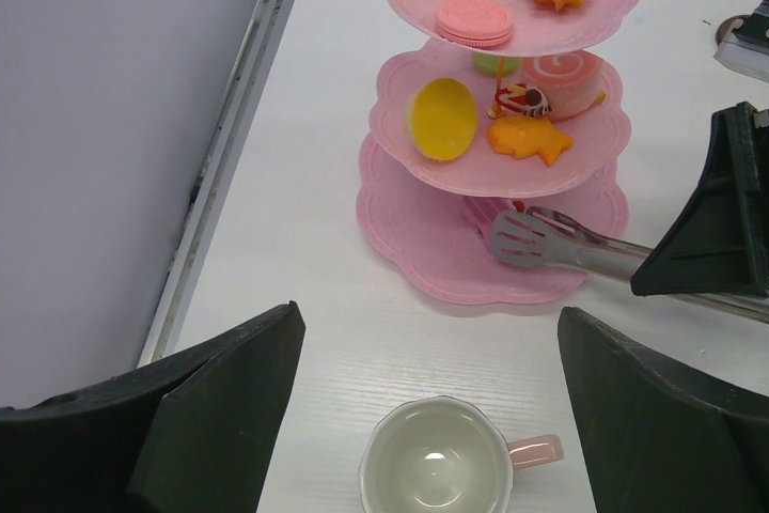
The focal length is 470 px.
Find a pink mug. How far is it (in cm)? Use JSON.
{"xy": [441, 460], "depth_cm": 29.1}
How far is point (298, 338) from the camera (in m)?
0.15
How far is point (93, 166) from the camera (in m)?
0.37
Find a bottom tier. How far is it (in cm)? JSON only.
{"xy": [419, 232], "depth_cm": 43.8}
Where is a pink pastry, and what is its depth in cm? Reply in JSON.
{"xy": [475, 21], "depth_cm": 25.3}
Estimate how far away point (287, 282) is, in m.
0.42
